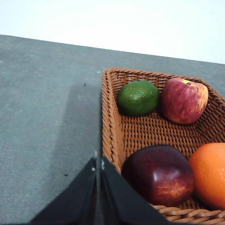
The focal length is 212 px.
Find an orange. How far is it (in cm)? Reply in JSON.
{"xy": [219, 175], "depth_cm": 20.4}
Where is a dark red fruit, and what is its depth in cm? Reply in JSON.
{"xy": [159, 175], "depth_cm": 19.0}
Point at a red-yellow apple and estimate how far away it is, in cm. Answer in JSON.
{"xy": [184, 99], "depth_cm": 32.5}
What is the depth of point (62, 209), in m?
0.075
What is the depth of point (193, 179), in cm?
20.0
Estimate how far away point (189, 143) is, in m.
0.324
